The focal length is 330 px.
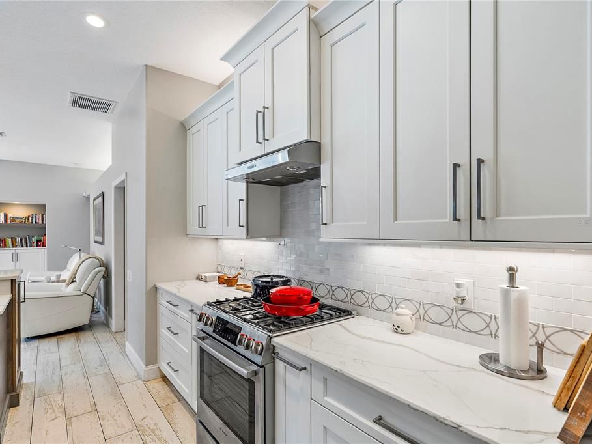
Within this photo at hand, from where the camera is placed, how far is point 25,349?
3.82 m

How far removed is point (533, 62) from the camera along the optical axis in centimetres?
103

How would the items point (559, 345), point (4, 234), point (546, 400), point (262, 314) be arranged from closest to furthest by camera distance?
point (546, 400) → point (559, 345) → point (262, 314) → point (4, 234)

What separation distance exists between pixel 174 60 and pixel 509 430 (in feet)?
10.9

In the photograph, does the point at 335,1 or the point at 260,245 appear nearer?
the point at 335,1

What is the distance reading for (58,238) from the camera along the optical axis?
733 cm

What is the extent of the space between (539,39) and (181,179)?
287 cm

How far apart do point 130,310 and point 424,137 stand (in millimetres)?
3295

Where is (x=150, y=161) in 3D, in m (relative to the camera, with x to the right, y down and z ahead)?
(-1.35, -0.56, 2.99)

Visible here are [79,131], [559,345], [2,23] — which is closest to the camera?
[559,345]

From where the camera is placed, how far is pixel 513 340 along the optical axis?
1.17m

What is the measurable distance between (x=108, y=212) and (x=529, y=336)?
5.19 meters

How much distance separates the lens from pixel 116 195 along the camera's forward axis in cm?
445

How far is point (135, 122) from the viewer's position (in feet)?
10.9

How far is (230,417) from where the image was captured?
177 cm

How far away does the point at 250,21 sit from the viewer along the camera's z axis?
2.45 metres

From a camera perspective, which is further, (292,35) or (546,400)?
(292,35)

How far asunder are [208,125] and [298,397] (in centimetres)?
226

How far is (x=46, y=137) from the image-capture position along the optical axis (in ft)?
16.8

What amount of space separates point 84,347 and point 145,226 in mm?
2151

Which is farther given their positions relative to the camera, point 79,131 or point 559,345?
point 79,131

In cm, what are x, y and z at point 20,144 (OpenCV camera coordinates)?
(-478, -135, 548)

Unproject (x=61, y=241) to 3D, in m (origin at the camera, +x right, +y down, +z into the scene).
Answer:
(-5.44, 0.44, 7.36)
